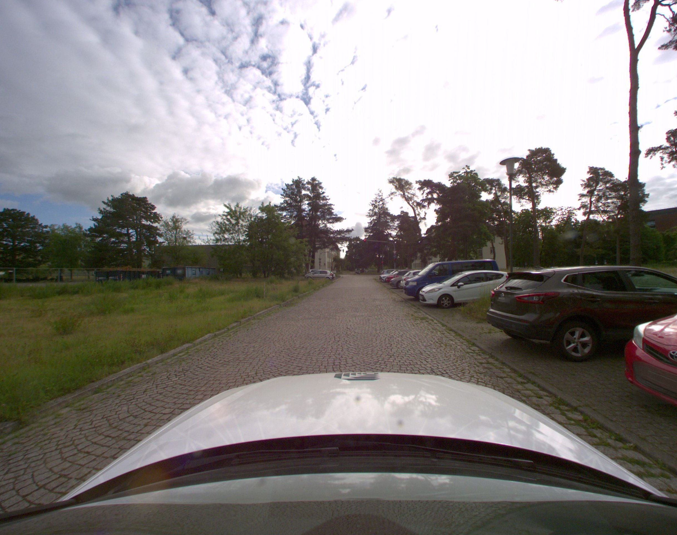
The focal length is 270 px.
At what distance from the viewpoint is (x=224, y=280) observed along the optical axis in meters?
28.4

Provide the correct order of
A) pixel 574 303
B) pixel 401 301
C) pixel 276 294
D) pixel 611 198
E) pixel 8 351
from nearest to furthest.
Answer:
pixel 574 303
pixel 8 351
pixel 401 301
pixel 276 294
pixel 611 198

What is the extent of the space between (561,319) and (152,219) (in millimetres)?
76438

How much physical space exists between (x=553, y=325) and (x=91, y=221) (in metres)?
74.0

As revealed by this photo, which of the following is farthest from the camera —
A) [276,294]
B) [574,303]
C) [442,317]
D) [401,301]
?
[276,294]

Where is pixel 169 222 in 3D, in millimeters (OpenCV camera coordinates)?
(-39906, -10440, 66736)

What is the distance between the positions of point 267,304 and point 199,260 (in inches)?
2462

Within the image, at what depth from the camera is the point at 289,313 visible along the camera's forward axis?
34.4ft

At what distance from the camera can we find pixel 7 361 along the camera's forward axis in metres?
5.25

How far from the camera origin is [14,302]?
1410 cm

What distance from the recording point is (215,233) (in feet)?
112

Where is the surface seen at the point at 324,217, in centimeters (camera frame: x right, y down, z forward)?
(-294, -1080, 5942)

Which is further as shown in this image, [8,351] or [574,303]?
[8,351]

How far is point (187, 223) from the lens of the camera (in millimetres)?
64869

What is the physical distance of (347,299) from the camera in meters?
14.1

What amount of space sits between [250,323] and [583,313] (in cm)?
818

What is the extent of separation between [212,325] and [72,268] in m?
77.6

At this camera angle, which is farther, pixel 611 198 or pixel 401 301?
pixel 611 198

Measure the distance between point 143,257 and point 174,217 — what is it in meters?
11.1

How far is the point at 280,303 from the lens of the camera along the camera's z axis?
12634mm

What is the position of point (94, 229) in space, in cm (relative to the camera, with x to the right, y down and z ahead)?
(-4610, -704, 5402)

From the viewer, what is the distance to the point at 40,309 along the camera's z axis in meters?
12.1

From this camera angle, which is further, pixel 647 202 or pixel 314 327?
pixel 647 202
